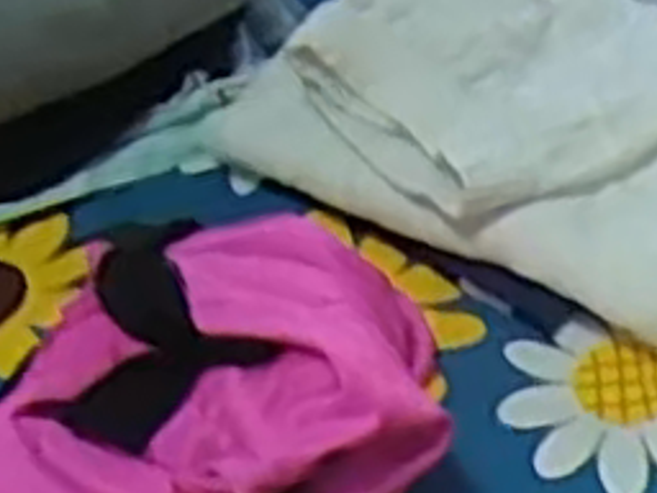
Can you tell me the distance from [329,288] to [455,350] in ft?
0.299

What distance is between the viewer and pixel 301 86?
0.904 metres

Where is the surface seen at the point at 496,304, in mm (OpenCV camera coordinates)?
(88, 30, 833)

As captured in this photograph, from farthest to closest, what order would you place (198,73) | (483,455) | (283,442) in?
(198,73), (483,455), (283,442)

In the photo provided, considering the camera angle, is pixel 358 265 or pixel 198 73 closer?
pixel 358 265

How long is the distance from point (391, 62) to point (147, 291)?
19.5 centimetres

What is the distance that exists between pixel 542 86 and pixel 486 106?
0.039m

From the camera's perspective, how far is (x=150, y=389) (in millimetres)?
723

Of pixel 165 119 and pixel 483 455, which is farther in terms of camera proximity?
pixel 165 119

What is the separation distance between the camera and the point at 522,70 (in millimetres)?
878

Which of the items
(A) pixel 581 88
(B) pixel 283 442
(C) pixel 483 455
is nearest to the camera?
(B) pixel 283 442

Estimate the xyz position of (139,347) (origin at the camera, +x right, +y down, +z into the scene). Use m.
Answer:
(-0.085, 0.046, 0.733)

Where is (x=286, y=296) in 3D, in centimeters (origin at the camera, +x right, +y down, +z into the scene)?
(-1.9, 2.3, 74.7)

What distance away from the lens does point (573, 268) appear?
2.598ft

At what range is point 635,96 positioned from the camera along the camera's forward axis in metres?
0.837

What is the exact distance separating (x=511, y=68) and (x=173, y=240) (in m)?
0.209

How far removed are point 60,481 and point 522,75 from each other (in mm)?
345

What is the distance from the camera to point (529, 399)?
2.579 ft

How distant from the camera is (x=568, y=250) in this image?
2.616ft

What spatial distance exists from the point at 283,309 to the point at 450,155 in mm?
147

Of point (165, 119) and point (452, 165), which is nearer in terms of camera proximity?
point (452, 165)

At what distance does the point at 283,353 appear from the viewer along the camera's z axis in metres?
0.690

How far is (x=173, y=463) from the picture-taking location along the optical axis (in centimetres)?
69.6
